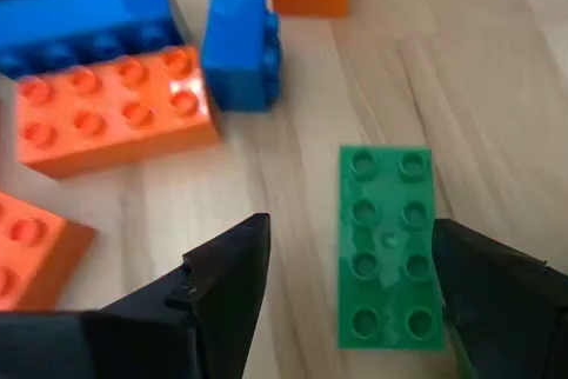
Prompt: If the photo were rotated 180 degrees, which side of the blue block at (241, 53) would the green block at (387, 286) be on, left or right?
Response: left

Prompt: Suppose a coordinate system puts the blue block at (241, 53) at a higher x than the orange block at (119, 112). Toward which image side, right or left, does x increase?
Response: right

Prompt: If this photo were flipped top to bottom, which half would the green block at (387, 286) appear in, left or right?
Response: right

Prompt: Scanning the photo from top to bottom, which of the blue block at (241, 53) or the green block at (387, 286) would you reach last?
Response: the green block

